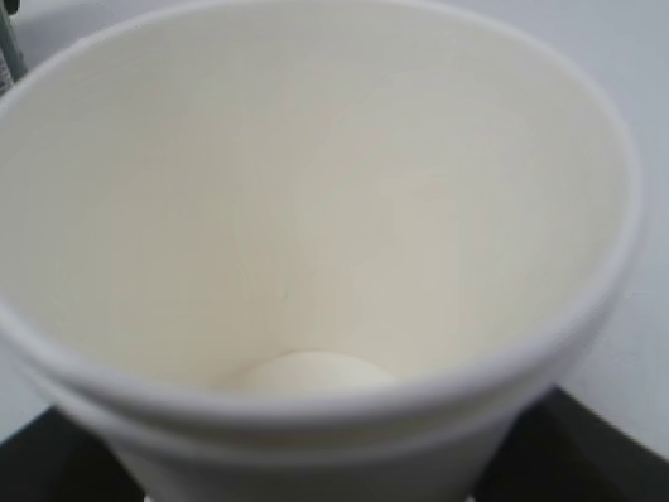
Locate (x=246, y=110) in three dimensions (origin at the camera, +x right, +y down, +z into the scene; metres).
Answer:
(-0.015, -0.024, 0.104)

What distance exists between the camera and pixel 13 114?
7.4cm

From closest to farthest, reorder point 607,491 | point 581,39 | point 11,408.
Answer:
1. point 607,491
2. point 11,408
3. point 581,39

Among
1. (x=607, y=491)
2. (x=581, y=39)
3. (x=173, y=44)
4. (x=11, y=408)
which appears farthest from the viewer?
(x=581, y=39)

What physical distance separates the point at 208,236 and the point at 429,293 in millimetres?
44

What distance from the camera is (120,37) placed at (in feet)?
0.284

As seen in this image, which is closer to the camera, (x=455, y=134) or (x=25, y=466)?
(x=25, y=466)

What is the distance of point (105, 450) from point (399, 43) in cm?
7.5

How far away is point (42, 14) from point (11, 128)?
299mm

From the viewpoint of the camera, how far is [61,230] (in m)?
0.083

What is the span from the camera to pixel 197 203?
110 mm

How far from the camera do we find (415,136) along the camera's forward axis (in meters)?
0.103

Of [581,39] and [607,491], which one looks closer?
[607,491]

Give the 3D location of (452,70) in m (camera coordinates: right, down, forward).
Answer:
(0.018, -0.027, 0.094)

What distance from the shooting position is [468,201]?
0.101 metres

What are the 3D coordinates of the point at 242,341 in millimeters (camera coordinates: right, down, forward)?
(-21, 21, 141)

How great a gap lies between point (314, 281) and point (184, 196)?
0.038m

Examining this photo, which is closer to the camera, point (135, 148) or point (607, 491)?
point (607, 491)

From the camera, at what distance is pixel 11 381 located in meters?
0.154

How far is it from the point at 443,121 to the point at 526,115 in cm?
1.5

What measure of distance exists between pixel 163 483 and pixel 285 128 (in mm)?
62

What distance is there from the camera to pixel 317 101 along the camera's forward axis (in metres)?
0.105

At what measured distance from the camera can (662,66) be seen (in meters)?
0.272
